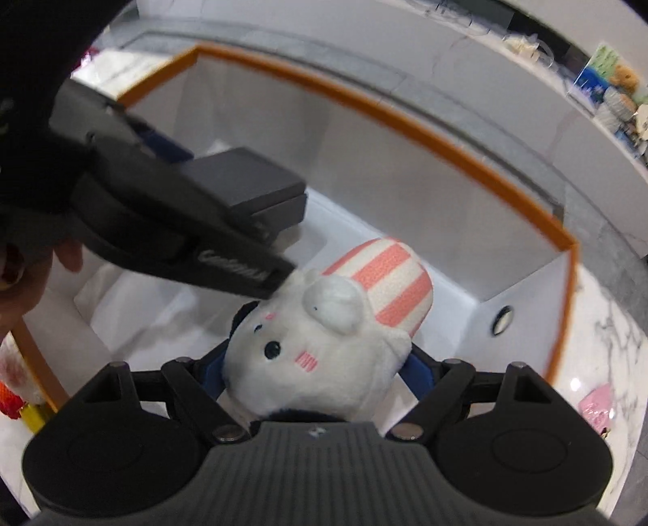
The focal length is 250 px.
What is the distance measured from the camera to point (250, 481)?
3.6cm

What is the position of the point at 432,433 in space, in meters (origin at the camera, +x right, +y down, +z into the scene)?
(0.029, 0.043, 0.051)

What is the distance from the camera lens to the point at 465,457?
40mm

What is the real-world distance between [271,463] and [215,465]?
1.3cm

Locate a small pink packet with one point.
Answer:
(595, 404)

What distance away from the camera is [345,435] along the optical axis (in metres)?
0.053

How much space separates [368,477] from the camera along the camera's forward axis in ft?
0.126

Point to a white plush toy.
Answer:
(324, 356)

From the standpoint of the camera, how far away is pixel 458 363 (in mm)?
90

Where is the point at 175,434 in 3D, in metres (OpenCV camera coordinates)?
(-0.039, 0.043, 0.047)

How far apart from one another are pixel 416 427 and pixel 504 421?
1.09 inches

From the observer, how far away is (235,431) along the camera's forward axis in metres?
0.053

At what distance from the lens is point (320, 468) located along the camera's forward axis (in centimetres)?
4.2

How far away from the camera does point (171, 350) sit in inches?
6.51
